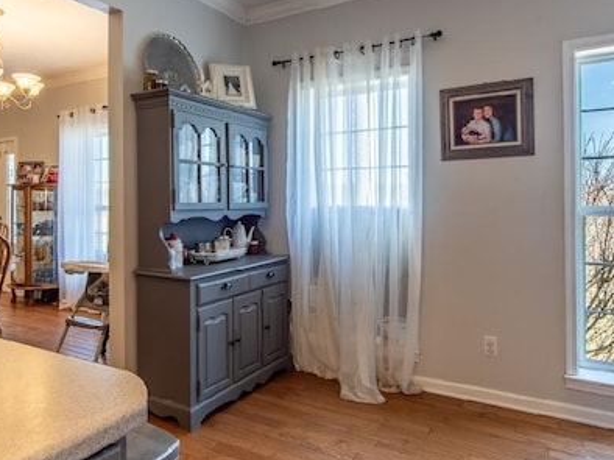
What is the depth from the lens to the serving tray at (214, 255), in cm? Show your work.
Edge pixels: (189, 257), (246, 254)
Real size parallel to the image plane ≈ 36.4 cm
Size in the image = √((246 - 189)² + (257 - 254)²) = 57 px
Focal length ≈ 470 px
Depth = focal length × real size / size in the image = 470 × 36.4 / 57 = 300.1 cm
